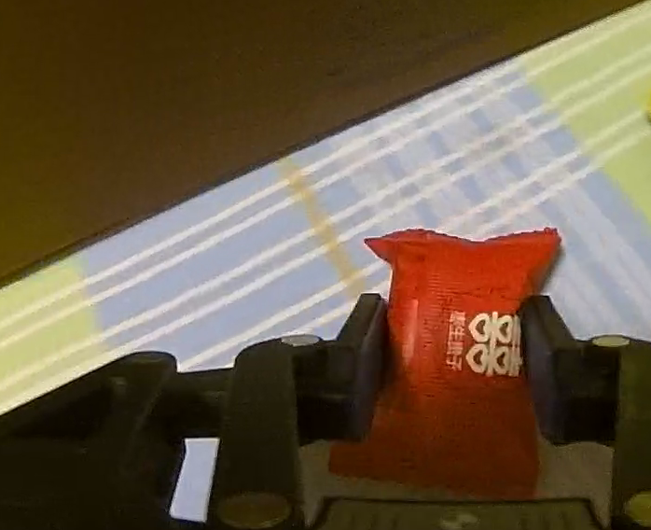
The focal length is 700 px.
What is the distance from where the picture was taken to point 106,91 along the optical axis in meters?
0.15

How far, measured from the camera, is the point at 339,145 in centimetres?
20.0

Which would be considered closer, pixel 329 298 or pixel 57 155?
pixel 57 155

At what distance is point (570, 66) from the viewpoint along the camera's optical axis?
0.20 meters

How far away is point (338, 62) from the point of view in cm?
17.3

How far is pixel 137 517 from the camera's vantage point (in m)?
0.07

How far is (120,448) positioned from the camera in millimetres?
78

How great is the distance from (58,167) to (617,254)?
0.15 meters

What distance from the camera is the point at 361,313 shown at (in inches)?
5.56

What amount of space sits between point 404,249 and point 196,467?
0.249ft

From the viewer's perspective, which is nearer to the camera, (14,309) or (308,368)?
(308,368)

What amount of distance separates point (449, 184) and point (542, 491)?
0.284 feet

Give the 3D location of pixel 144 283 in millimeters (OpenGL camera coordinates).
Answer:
(-51, -6, -194)

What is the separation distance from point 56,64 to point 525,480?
0.427 feet

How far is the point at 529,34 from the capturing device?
0.638ft

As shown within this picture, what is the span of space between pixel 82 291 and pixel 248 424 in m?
0.13

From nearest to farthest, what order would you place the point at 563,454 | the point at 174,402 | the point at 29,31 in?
the point at 174,402 < the point at 29,31 < the point at 563,454

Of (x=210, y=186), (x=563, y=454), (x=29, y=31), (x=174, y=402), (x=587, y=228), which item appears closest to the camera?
(x=174, y=402)

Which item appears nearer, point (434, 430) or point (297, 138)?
point (434, 430)

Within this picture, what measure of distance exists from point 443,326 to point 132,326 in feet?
0.29

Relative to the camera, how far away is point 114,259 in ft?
0.65

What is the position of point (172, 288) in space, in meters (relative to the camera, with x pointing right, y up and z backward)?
(-0.043, -0.007, -0.191)

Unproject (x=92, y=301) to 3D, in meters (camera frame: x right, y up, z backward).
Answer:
(-0.067, -0.012, -0.194)
